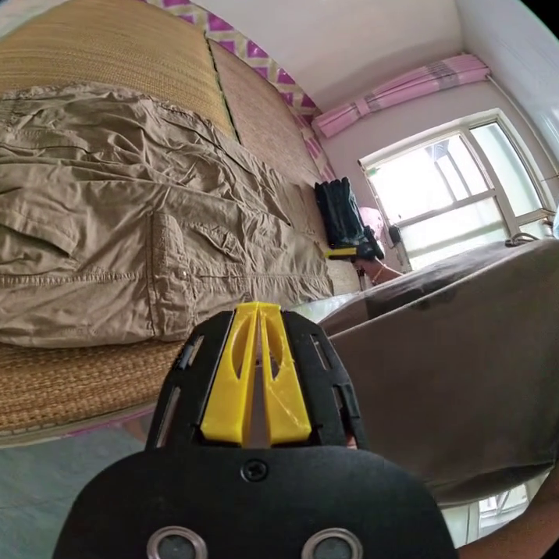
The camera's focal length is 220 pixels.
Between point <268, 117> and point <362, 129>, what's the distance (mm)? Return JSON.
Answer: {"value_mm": 1611}
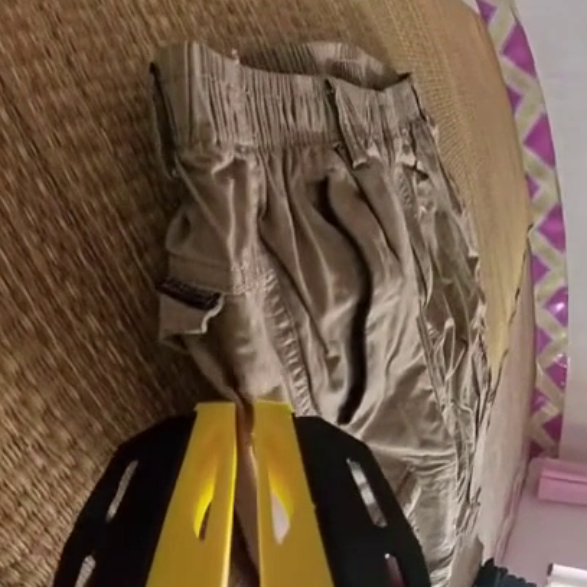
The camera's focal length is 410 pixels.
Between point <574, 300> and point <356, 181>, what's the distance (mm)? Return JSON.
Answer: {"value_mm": 2384}
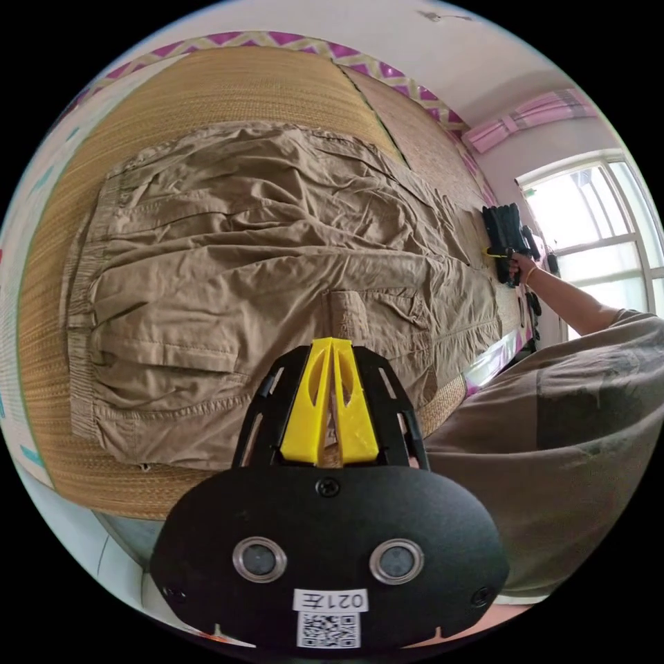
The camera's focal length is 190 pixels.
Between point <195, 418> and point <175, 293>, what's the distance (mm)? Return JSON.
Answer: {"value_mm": 144}
